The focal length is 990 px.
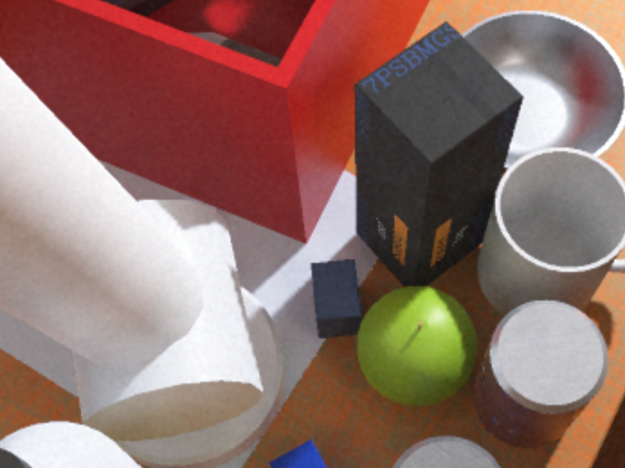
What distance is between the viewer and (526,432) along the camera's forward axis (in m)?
0.648

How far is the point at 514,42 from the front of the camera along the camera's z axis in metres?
0.811

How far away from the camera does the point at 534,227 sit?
2.488ft

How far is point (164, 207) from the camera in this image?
59.3 cm

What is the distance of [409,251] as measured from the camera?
678mm

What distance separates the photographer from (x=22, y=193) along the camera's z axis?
38.4 cm

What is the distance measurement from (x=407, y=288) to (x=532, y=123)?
0.676ft

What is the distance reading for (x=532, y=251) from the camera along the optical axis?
2.462 ft

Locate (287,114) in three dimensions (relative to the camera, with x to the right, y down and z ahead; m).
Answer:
(-0.015, -0.071, 0.590)

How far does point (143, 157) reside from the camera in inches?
29.70

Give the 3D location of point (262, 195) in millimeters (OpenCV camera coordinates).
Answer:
(-36, -28, 716)

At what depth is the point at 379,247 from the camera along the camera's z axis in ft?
2.412

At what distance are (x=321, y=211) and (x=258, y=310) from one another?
4.16 inches

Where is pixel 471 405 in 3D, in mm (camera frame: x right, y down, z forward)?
(115, 124, 707)
